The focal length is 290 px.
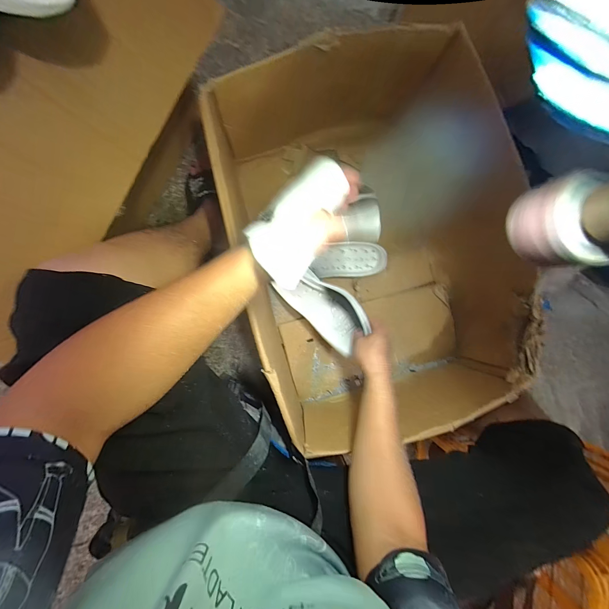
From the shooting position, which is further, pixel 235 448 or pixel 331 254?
pixel 331 254

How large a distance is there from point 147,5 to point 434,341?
2.713ft

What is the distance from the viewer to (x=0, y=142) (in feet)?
1.07

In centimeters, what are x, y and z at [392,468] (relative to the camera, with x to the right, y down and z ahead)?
(12.3, 23.0, 40.3)

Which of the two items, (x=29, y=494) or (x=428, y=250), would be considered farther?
(x=428, y=250)

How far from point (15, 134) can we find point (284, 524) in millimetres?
534

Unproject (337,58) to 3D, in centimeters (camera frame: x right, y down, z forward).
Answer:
(6.0, -45.0, 52.7)

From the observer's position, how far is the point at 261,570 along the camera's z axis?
268 mm

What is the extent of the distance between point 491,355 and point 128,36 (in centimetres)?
83.9

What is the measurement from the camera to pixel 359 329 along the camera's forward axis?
585mm

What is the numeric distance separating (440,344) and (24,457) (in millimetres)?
797

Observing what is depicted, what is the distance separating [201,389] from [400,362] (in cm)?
57.0

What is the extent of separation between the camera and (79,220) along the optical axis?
41.4 centimetres

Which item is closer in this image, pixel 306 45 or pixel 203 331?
pixel 203 331

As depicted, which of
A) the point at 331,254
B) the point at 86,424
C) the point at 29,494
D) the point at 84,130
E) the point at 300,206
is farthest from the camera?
the point at 331,254

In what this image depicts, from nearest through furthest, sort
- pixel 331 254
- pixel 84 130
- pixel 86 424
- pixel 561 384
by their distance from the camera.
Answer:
pixel 86 424, pixel 84 130, pixel 331 254, pixel 561 384

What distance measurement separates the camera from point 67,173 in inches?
15.14

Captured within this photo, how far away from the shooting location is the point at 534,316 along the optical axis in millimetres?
537

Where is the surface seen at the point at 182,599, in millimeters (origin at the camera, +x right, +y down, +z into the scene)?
(-78, 188, 183)

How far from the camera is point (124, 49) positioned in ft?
1.19

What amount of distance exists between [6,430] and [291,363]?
61.0cm

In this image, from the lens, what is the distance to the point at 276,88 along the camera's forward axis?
0.55 m

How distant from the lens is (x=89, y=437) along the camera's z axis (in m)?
0.22
